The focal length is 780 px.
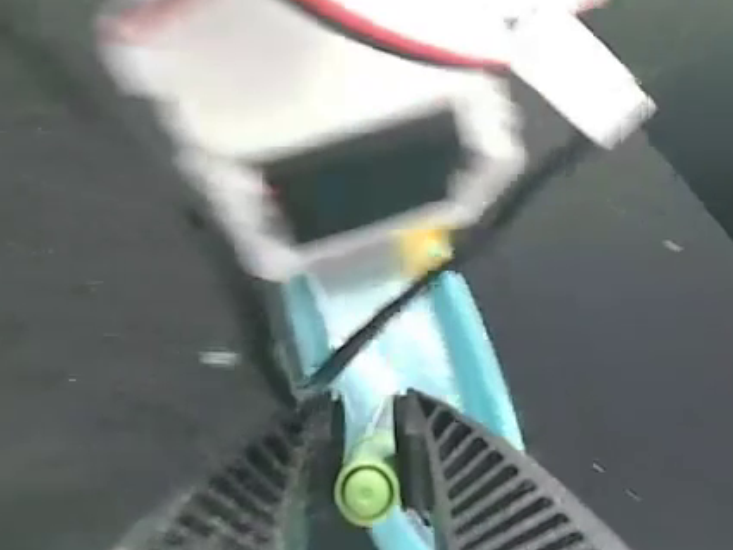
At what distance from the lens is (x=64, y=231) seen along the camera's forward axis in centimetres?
35.8

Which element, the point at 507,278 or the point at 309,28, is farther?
the point at 507,278

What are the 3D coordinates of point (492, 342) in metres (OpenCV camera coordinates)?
(0.064, 0.034, 0.392)

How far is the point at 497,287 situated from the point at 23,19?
0.281m

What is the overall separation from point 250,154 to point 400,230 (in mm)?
32

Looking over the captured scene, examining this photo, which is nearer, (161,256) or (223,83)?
(223,83)

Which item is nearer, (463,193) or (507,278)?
(463,193)

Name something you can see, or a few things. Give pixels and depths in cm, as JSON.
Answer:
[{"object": "green marker", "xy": [366, 487], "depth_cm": 12.5}]

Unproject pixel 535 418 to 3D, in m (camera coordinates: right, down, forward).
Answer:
(0.082, 0.069, 0.375)

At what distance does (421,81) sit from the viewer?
104 mm

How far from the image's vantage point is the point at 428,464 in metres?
0.114

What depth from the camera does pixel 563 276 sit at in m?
0.430

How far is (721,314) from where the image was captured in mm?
449

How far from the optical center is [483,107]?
11.1 cm

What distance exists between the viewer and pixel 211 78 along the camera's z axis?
0.106m

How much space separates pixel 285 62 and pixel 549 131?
0.415 metres

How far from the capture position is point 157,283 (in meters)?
0.357

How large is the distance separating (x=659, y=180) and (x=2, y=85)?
0.381 meters
